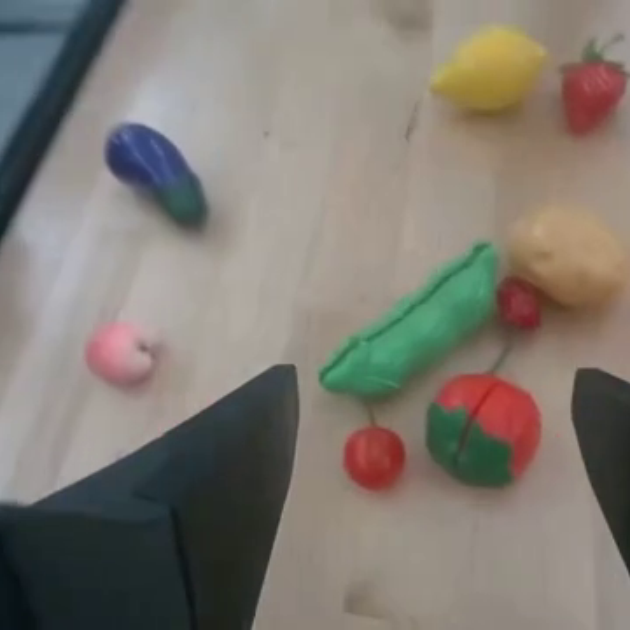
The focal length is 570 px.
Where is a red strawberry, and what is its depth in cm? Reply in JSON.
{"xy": [594, 77], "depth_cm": 29.5}
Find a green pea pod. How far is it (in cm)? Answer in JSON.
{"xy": [441, 314], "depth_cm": 24.4}
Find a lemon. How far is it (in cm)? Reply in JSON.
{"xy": [489, 76], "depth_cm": 30.1}
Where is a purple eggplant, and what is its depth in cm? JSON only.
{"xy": [146, 160], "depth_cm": 30.3}
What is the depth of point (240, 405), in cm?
8.8
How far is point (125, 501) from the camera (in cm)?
5.9
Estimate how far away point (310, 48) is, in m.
0.38
